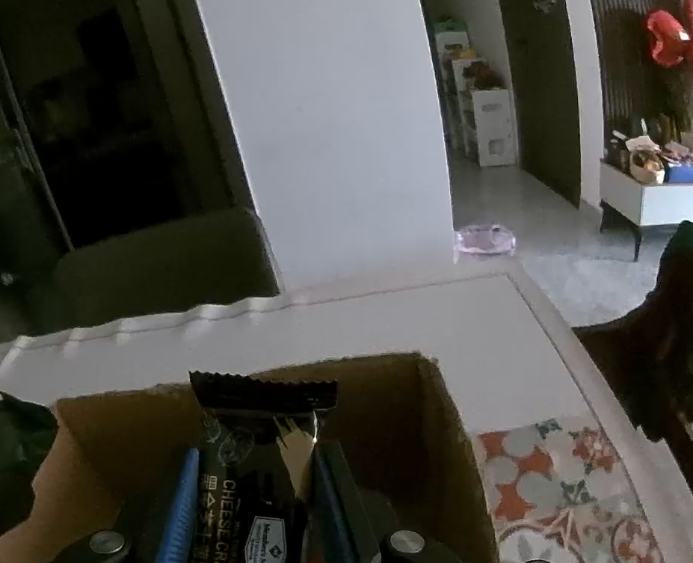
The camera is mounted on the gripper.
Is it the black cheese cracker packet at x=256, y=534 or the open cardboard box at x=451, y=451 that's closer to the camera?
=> the black cheese cracker packet
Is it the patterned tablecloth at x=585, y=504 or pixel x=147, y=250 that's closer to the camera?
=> the patterned tablecloth at x=585, y=504
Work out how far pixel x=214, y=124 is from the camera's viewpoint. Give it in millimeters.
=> 1229 millimeters
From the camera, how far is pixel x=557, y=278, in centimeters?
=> 195.6 centimeters
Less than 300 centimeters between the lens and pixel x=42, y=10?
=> yes
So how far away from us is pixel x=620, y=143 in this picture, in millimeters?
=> 1945 millimeters
